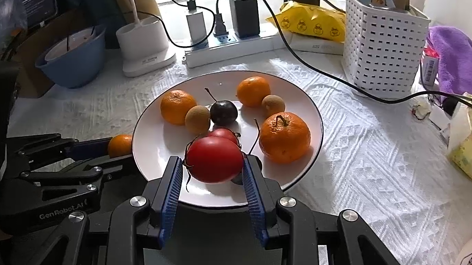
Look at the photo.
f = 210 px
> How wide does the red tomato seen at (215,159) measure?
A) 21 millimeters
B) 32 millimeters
B
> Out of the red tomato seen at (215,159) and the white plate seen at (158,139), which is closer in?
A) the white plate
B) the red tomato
B
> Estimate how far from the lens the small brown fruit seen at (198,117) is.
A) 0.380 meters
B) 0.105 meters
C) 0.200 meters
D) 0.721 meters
C
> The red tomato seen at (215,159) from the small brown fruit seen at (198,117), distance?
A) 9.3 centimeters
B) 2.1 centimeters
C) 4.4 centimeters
A
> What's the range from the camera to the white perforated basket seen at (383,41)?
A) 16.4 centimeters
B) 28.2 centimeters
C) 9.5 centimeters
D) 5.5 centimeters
A
